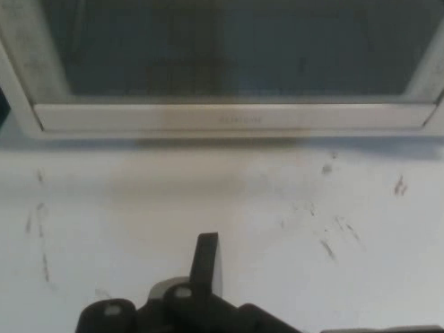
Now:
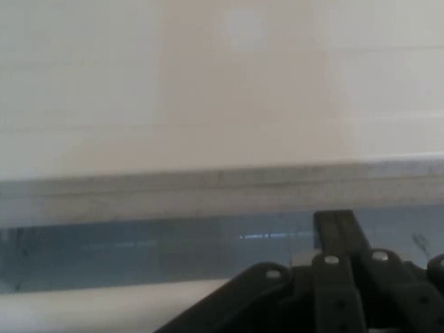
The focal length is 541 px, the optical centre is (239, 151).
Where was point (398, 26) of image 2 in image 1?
out of view
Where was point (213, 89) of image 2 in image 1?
out of view
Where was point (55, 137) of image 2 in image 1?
out of view
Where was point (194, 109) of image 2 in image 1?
out of view
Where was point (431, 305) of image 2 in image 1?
on the gripper
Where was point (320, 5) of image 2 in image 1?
out of view
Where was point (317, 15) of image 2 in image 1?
out of view
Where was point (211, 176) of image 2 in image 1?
out of view
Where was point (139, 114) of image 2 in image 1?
out of view
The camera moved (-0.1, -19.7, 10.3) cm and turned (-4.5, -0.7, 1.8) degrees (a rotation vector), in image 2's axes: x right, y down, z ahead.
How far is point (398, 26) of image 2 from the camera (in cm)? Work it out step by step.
In image 1: out of view, so can't triangulate
Estimated depth ≈ 24.0 cm
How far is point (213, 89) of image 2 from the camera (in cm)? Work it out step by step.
In image 1: out of view, so can't triangulate
Estimated depth ≈ 22.5 cm
